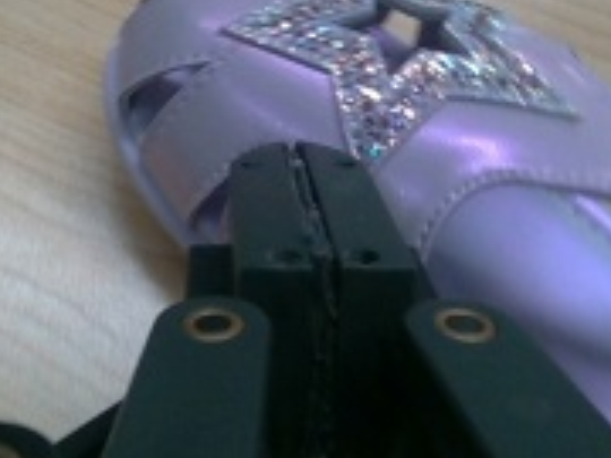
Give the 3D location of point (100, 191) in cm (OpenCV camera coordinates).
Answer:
(-4.1, -0.7, 14.4)

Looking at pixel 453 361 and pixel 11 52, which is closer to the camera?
pixel 453 361

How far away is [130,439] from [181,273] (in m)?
0.084

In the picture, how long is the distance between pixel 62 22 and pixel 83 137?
0.101 ft

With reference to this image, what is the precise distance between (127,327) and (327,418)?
0.063m

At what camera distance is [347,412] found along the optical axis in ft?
0.267

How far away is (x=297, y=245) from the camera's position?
0.268ft

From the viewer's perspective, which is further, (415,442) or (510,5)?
(510,5)

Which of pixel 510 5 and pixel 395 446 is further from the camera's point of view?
pixel 510 5

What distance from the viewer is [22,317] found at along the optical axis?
131 millimetres

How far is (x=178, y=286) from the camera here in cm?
13.9

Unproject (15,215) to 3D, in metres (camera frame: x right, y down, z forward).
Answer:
(-0.056, -0.003, 0.138)

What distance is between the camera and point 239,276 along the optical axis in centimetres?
7.8

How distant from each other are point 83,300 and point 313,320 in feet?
0.226

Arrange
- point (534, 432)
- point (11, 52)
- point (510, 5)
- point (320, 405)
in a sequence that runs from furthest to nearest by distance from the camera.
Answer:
point (510, 5)
point (11, 52)
point (320, 405)
point (534, 432)

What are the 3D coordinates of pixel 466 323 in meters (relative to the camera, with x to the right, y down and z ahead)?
(0.016, 0.009, 0.076)

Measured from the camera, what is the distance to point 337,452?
0.271 ft

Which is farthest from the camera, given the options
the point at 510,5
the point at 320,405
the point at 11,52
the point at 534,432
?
the point at 510,5

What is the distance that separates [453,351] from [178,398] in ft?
0.084

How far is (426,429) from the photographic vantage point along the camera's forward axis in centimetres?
7.4

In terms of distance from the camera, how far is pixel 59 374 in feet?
0.422

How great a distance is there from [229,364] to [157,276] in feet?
0.248

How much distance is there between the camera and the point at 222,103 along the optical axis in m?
0.120
